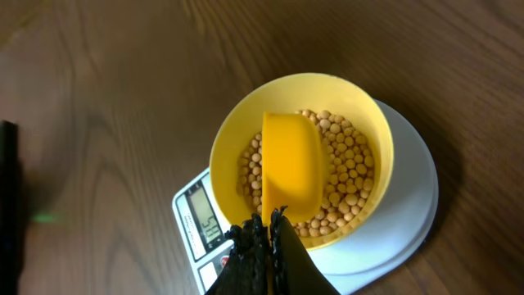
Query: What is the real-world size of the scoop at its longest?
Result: ~55 millimetres
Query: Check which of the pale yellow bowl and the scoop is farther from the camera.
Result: The pale yellow bowl
